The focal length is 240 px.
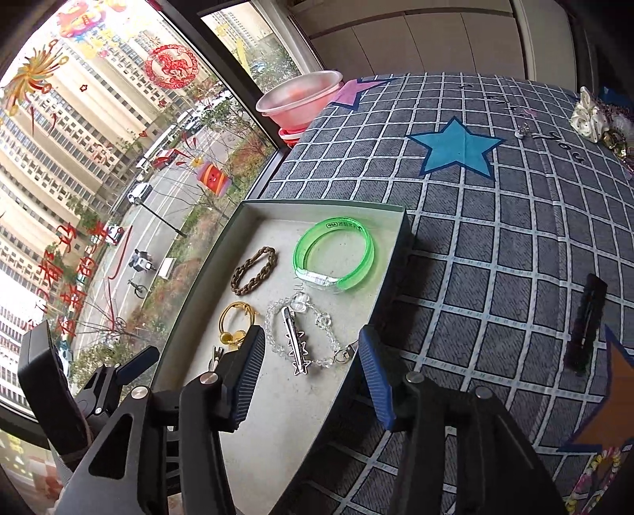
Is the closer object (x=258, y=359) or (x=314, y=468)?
(x=258, y=359)

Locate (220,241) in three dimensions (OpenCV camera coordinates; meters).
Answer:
(-0.111, -0.037, 0.287)

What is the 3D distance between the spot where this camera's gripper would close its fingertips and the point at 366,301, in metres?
0.081

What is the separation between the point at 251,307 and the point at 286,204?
11.7 cm

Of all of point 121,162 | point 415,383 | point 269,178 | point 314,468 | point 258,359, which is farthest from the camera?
point 269,178

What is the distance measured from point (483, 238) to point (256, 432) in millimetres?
262

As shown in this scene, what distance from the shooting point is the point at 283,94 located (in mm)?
956

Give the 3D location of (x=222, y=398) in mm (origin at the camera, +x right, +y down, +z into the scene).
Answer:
(-31, 44, 72)

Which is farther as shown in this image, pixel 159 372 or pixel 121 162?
pixel 121 162

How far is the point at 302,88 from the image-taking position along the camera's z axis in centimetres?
94.8

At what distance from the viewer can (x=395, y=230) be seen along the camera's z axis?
8.14 inches

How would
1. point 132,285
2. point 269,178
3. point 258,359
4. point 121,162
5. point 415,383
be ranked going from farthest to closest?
point 269,178 > point 132,285 > point 121,162 > point 258,359 > point 415,383

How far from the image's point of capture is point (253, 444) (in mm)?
176

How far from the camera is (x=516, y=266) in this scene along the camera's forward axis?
0.144 m

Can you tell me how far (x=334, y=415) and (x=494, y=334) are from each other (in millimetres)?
128

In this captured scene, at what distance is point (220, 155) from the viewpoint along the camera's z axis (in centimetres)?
93.4

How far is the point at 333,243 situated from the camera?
9.36 inches

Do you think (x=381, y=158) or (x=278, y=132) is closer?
(x=381, y=158)

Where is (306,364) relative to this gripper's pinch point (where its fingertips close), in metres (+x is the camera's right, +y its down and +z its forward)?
(-0.004, 0.040, 0.060)

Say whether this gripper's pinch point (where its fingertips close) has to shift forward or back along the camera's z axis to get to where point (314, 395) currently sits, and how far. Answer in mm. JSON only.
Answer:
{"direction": "forward", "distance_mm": 48}

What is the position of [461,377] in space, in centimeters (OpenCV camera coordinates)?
(10.6, 7.5, 13.5)

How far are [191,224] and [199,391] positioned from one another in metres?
0.971

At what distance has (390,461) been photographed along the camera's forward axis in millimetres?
128

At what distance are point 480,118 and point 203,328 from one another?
465 millimetres

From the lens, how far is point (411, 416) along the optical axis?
0.063 metres

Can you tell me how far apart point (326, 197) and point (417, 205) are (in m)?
0.109

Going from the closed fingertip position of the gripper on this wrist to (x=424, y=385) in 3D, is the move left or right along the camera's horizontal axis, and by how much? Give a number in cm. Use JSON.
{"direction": "right", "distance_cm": 3.8}
